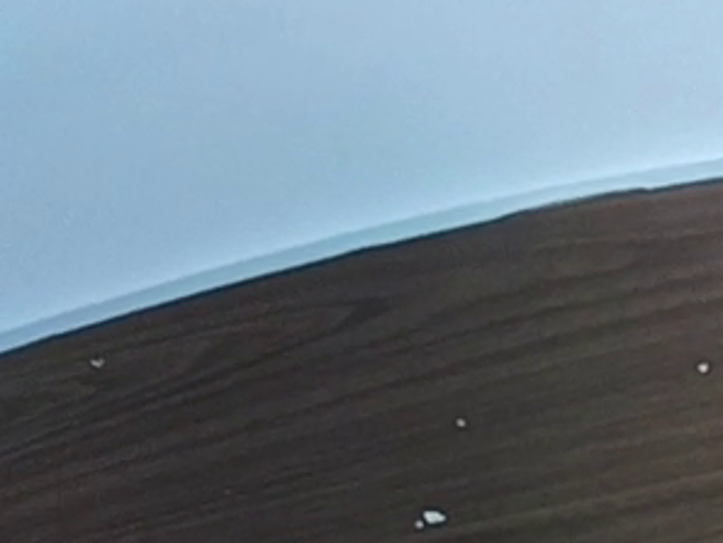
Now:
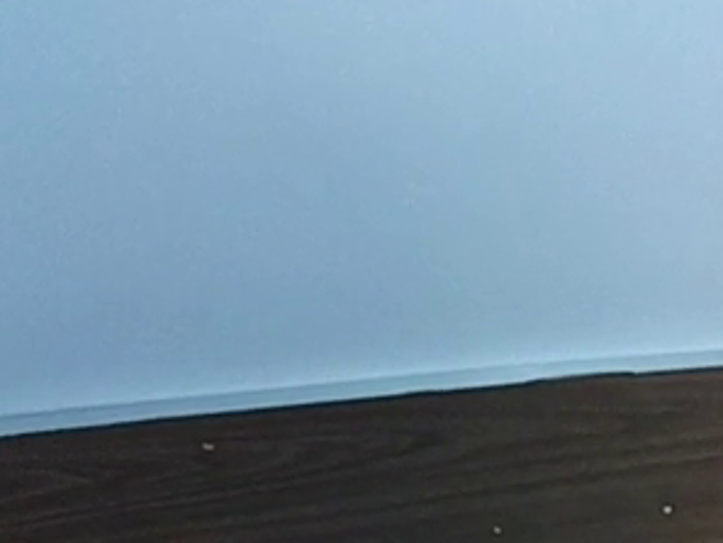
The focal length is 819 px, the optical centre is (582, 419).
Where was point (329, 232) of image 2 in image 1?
[201, 59]
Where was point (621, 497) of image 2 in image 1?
[637, 358]
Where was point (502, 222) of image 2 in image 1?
[431, 7]
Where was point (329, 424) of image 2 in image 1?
[244, 310]
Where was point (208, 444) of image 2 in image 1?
[98, 359]
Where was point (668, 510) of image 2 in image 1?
[704, 368]
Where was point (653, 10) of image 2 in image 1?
out of view
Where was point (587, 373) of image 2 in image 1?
[583, 198]
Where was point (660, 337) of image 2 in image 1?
[677, 142]
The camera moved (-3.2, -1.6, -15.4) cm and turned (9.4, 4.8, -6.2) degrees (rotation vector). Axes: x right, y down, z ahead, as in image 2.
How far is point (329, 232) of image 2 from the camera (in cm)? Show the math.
Match in image 1: (201, 59)
Lens distortion: too large to triangulate
Estimated depth ~ 50.4 cm
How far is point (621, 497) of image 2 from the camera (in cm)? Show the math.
Match in image 1: (637, 358)
Lens distortion: small
With the camera's turn undone = (637, 358) rotated by (-9.4, -4.8, 6.2) degrees = (567, 495)
Disparity in x = 567 - 621 = -54 px
Pixels from centre = 567 - 582 = -15 px
Depth = (focal length * move right - pixels from centre * move ahead) / disparity = (819 * (-3.2) - (-15) * (-15.4)) / (-54) = (-2620.8 - 231) / (-54) = -2851.8 / (-54) = 52.8 cm
